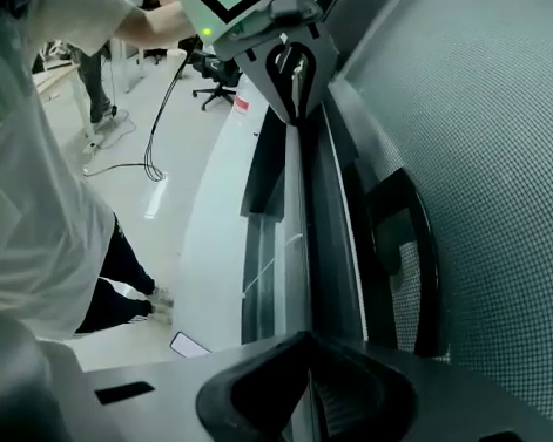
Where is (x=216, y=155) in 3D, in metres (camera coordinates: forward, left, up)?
(1.046, 0.359, 0.391)

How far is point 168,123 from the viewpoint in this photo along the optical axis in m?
1.513

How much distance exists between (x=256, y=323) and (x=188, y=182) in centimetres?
110.6

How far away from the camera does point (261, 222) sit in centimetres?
90.9

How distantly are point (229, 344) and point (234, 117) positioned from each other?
1351 millimetres

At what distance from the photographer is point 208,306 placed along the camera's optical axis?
71.4cm

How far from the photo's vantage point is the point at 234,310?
2.413ft

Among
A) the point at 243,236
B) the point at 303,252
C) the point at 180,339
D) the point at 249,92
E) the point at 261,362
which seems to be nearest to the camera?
the point at 261,362

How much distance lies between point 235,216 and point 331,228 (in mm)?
834

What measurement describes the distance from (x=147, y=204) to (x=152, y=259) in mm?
399

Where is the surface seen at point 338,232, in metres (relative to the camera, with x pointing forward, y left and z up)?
(0.132, -0.048, -0.009)

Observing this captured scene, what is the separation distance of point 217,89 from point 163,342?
92.11 inches

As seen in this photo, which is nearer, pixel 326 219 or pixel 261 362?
pixel 261 362

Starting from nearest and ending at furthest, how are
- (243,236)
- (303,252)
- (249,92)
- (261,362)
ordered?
(261,362) < (303,252) < (243,236) < (249,92)

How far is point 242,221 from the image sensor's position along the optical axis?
93.1cm

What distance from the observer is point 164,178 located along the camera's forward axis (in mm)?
1270

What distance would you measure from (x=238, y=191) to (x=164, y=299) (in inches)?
29.48

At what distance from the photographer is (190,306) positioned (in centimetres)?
69.3

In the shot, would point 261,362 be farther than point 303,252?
No

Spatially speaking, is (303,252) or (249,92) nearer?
(303,252)

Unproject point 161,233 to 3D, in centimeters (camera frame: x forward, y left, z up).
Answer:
(108.8, 74.7, -6.6)

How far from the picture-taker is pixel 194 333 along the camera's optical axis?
64.4cm

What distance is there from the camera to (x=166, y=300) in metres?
0.910
